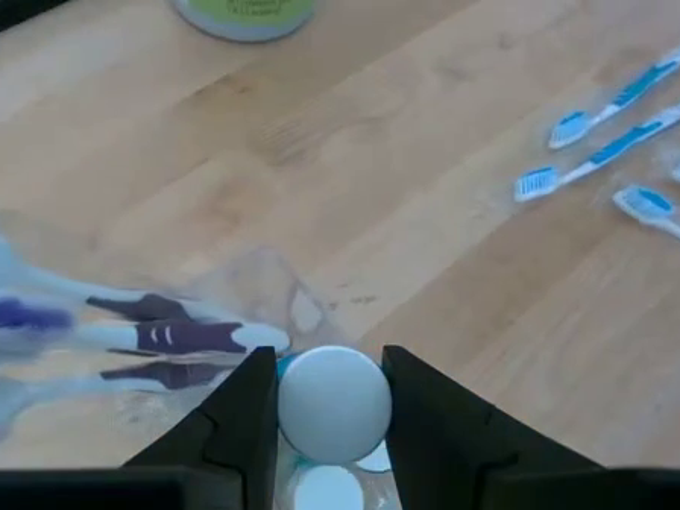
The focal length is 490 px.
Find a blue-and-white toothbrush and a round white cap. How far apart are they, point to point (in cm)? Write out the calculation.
Blue-and-white toothbrush: at (539, 182), depth ≈ 31.1 cm
Round white cap: at (333, 387), depth ≈ 9.1 cm
Gap in the image plane ≈ 17.6 cm
Depth gap = 31.1 - 9.1 = 22.0 cm
Straight-line distance = √(gap in the image plane² + depth gap²) = √(17.6² + 22.0²) = 28.2 cm
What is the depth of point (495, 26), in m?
0.353
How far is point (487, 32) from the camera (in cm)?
35.1
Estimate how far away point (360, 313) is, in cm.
27.7
